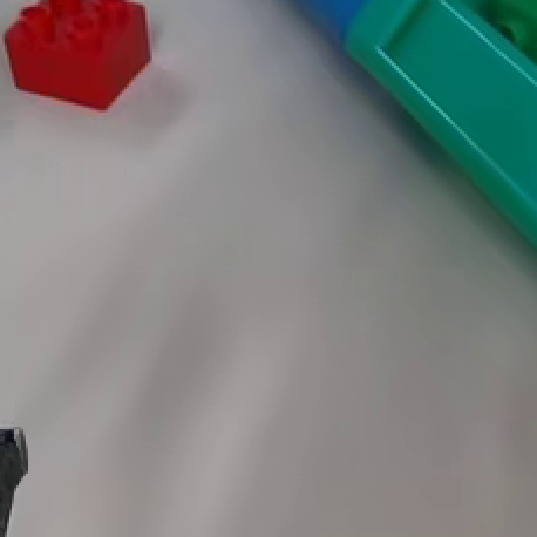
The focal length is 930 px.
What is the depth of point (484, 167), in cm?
21.5
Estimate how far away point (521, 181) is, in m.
0.21
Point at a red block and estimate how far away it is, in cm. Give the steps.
Location: (80, 41)
Endpoints: (8, 28), (148, 59)
Span in pixels = √((148 − 8)² + (59 − 28)²) = 143 px
Real span ≈ 4.1 cm
Distance from the camera = focal length × real span ÷ span in pixels = 930 × 4.1 ÷ 143 = 26.7 cm
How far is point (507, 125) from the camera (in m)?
0.21
